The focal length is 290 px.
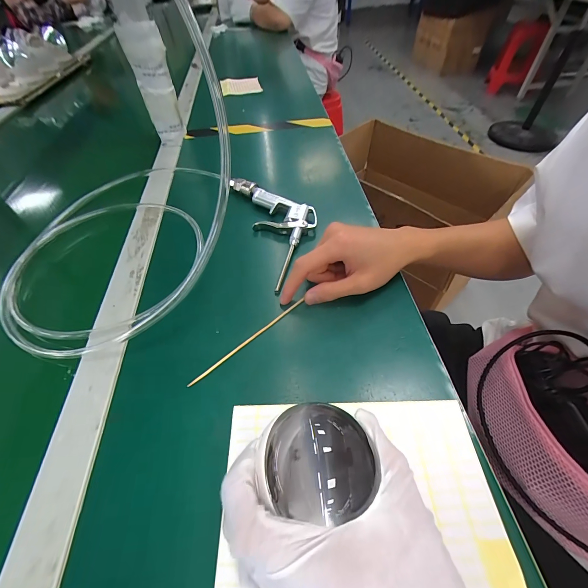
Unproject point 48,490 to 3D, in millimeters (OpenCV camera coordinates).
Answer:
(-186, 149, 223)

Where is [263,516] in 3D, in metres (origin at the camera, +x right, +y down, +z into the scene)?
(-0.015, 0.108, 0.144)

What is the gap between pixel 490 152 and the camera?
2095mm

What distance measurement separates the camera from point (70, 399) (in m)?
0.26

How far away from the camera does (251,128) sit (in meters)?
0.62

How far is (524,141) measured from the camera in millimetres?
2084

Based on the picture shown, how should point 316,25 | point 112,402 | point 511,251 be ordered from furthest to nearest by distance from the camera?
point 316,25 > point 511,251 > point 112,402

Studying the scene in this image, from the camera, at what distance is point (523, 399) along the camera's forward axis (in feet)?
1.11

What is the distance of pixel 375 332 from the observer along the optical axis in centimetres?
30.3

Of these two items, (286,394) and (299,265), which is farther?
(299,265)

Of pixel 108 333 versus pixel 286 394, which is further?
pixel 108 333

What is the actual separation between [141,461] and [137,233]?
0.30 meters

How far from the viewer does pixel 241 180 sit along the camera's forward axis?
0.45 meters

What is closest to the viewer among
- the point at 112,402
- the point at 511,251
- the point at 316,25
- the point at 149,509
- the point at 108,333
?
the point at 149,509

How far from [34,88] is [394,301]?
1.19 metres

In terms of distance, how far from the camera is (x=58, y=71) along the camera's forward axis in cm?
96.7

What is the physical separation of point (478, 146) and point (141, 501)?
2627mm

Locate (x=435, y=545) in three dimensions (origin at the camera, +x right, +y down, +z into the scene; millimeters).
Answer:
(73, 130, 152)

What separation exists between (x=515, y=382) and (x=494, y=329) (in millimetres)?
160

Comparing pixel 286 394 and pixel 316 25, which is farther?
pixel 316 25

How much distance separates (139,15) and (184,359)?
23.62 inches

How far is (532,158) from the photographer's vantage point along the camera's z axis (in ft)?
6.78

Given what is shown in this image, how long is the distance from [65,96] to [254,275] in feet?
3.95
